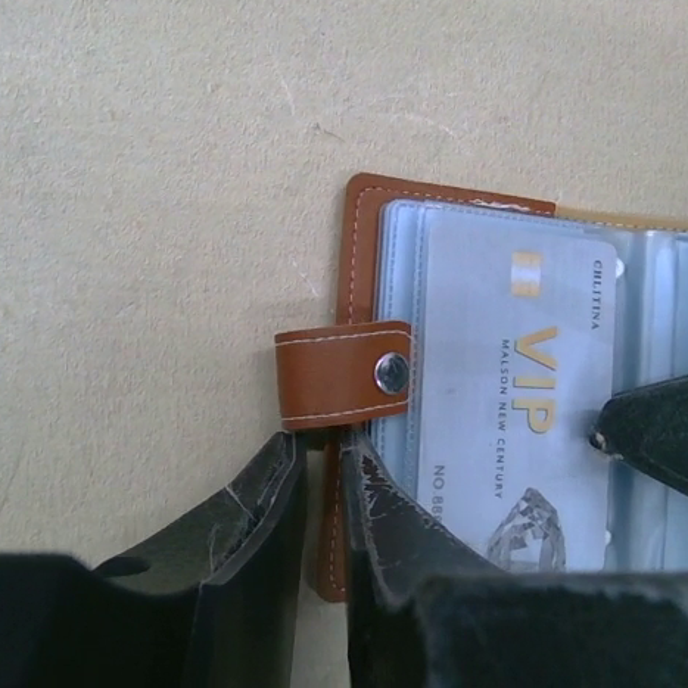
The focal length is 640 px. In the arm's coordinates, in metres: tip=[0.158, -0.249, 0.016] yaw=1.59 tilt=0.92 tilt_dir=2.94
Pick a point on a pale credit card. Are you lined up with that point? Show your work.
Pale credit card: at (517, 283)
Spot straight below the gripper: (316, 444)
Error right in the image ≈ 0.047 m
Error up in the image ≈ 0.040 m
Image right, in the arm's axes = (cos(yaw), sin(yaw)) = (cos(1.59), sin(1.59)) = (-0.019, 1.000)
Image up, in the arm's axes = (-sin(yaw), cos(yaw)) = (-1.000, -0.019)
Move = error right × image right + error up × image up = 0.047 × (-0.019, 1.000) + 0.040 × (-1.000, -0.019) = (-0.041, 0.046) m
Goal = tip + move = (0.158, -0.249) + (-0.041, 0.046) = (0.117, -0.203) m
Length of the move = √((-0.041)² + 0.046²) = 0.062 m
Lined up (within 0.02 m)? 0.062 ≥ 0.02, so no
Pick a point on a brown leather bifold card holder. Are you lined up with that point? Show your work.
Brown leather bifold card holder: at (461, 261)
Spot straight below the gripper: (316, 444)
Error right in the image ≈ 0.032 m
Error up in the image ≈ 0.044 m
Image right, in the arm's axes = (cos(yaw), sin(yaw)) = (cos(1.59), sin(1.59)) = (-0.019, 1.000)
Image up, in the arm's axes = (-sin(yaw), cos(yaw)) = (-1.000, -0.019)
Move = error right × image right + error up × image up = 0.032 × (-0.019, 1.000) + 0.044 × (-1.000, -0.019) = (-0.045, 0.031) m
Goal = tip + move = (0.158, -0.249) + (-0.045, 0.031) = (0.113, -0.218) m
Length of the move = √((-0.045)² + 0.031²) = 0.055 m
Lined up (within 0.02 m)? 0.055 ≥ 0.02, so no
